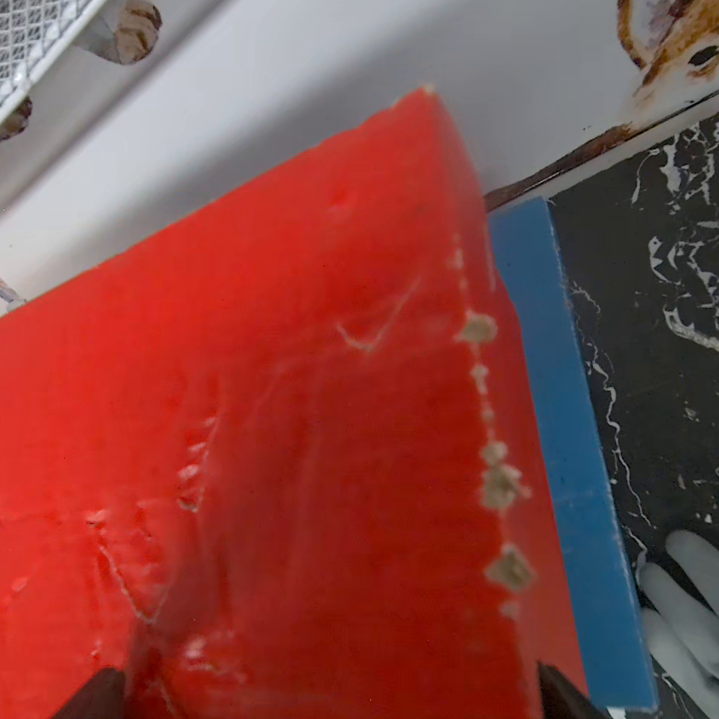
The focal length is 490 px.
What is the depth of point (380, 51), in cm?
32.8
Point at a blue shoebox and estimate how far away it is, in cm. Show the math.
Position in the image: (568, 426)
Edge pixels: (517, 204), (626, 707)
Apparent span = sqrt((626 - 517)**2 + (707 - 204)**2) = 515 px
True span ~ 24.6 cm
Distance = focal length * true span / apparent span = 490 * 24.6 / 515 = 23.4 cm
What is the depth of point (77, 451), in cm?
10.7
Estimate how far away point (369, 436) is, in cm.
7.8
